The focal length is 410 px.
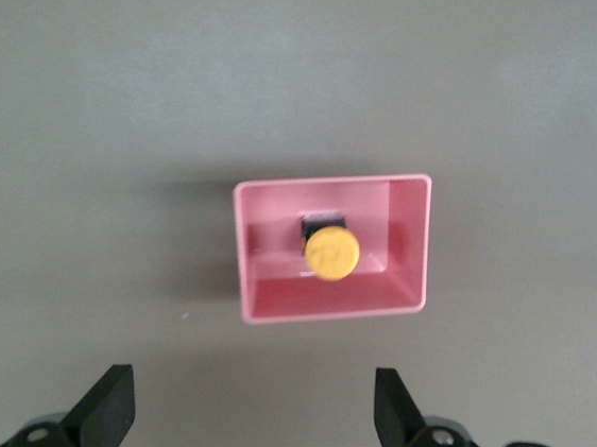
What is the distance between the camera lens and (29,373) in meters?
0.370

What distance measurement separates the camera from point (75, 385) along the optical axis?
1.240 ft

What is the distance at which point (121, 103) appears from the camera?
1.082 ft

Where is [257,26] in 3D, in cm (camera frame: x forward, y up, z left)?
(33.0, 15.9, 3.3)

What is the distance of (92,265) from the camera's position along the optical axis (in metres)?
0.356

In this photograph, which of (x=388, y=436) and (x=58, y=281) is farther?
(x=58, y=281)

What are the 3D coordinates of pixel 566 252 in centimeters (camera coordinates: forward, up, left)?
(41.0, -2.8, -26.4)

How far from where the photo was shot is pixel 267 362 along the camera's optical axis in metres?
0.397

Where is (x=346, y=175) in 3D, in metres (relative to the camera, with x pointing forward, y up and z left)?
(0.366, 0.042, -0.042)

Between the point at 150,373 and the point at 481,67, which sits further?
the point at 150,373

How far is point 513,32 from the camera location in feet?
1.168

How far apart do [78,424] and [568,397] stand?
0.509 metres

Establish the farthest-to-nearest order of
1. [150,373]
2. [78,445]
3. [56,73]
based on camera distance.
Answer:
[150,373], [56,73], [78,445]

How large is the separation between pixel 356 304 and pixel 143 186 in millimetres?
204

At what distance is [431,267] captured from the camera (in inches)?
15.60

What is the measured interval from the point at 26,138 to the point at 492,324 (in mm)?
461

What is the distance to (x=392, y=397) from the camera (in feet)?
0.411

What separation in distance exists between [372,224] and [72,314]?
0.284 metres

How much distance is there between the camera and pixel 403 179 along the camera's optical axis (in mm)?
337

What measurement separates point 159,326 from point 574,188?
1.350ft

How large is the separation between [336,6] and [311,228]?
0.594 ft

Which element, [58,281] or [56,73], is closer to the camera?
[56,73]

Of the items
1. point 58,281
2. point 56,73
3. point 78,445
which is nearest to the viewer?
point 78,445
